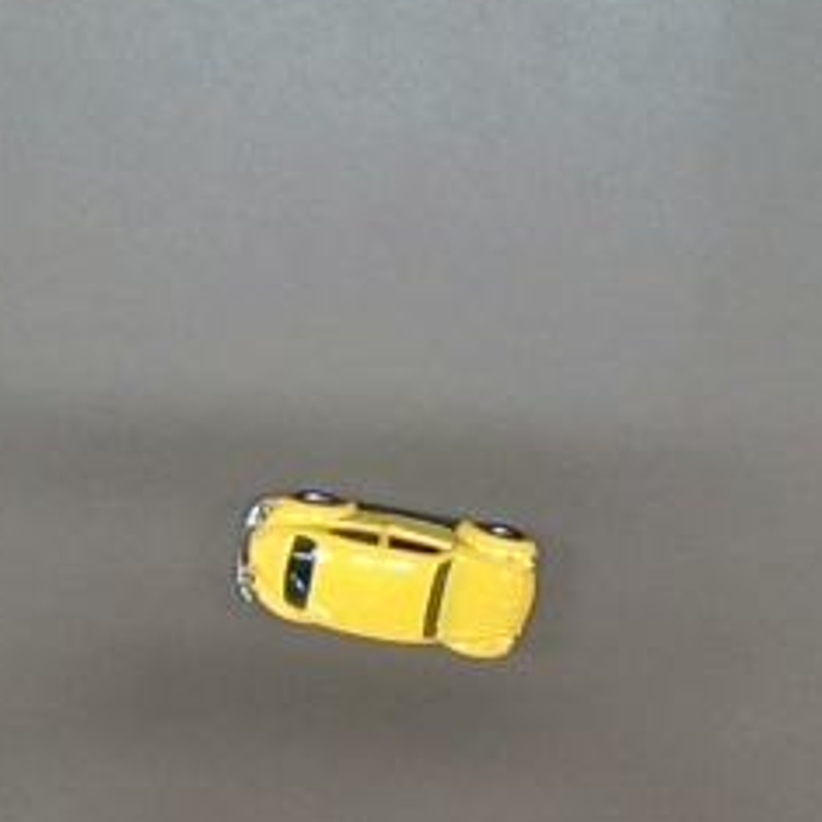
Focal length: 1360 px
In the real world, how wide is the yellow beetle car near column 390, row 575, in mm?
Approx. 48 mm
